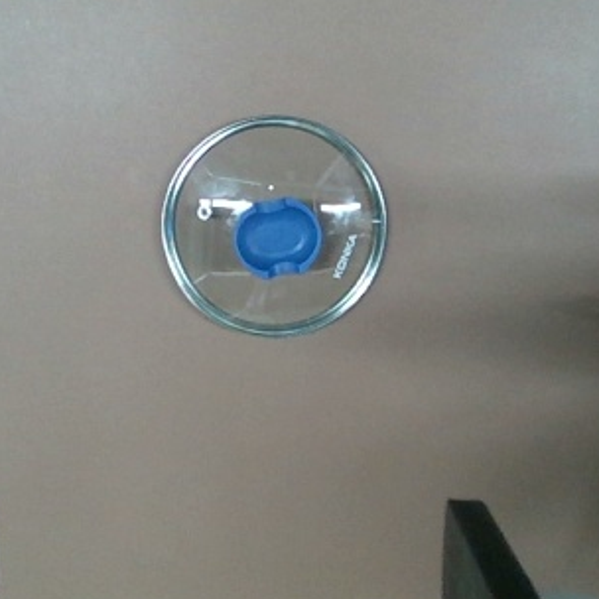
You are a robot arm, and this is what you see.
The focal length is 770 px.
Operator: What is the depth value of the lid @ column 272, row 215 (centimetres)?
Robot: Roughly 55 centimetres from the viewpoint.
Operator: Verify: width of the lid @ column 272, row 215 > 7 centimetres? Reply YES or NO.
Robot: YES
